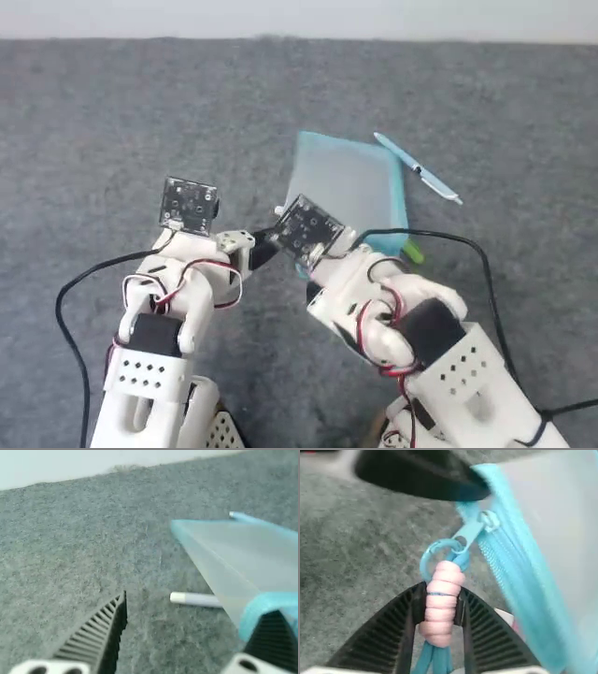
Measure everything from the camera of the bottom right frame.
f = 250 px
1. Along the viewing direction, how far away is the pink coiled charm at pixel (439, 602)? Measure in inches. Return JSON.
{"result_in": 4.9}
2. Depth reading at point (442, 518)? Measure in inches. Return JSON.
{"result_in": 9.6}
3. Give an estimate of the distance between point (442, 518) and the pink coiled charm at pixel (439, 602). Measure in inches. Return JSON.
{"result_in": 5.3}
